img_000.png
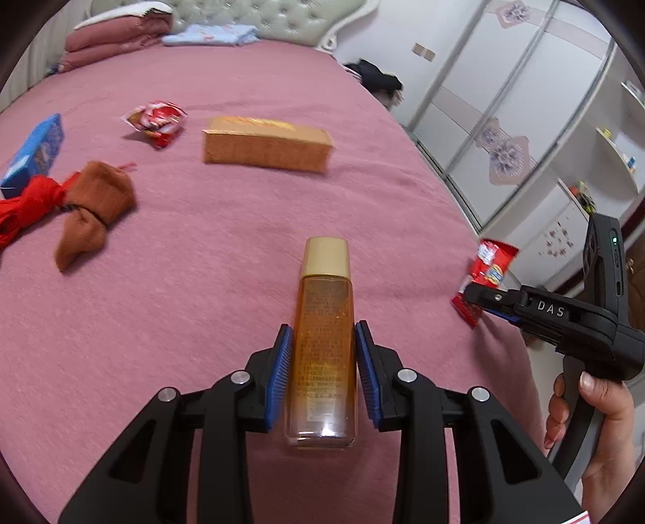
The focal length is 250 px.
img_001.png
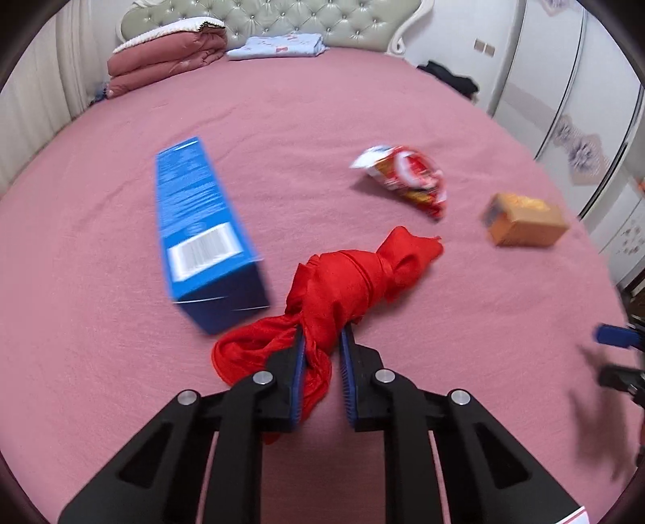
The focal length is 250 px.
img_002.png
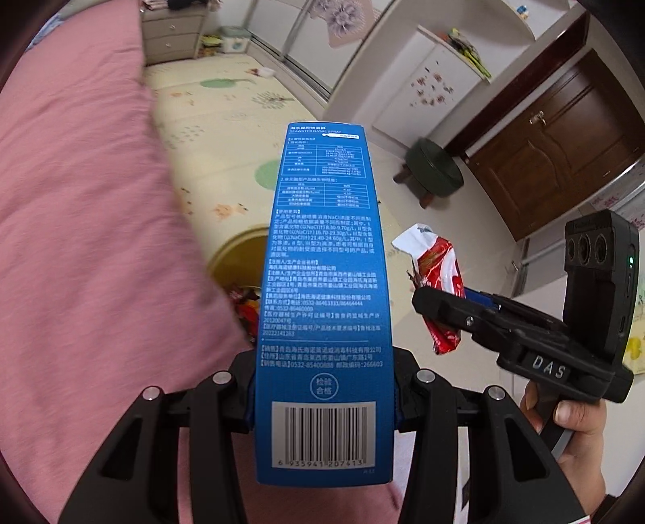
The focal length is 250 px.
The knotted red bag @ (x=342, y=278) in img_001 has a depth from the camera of 110 millimetres.
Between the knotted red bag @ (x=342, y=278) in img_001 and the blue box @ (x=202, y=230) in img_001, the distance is 77 millimetres.
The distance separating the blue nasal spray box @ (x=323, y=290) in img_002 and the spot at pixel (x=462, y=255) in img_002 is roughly 1369 millimetres.
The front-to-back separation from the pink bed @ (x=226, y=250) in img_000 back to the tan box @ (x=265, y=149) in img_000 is 51 millimetres.
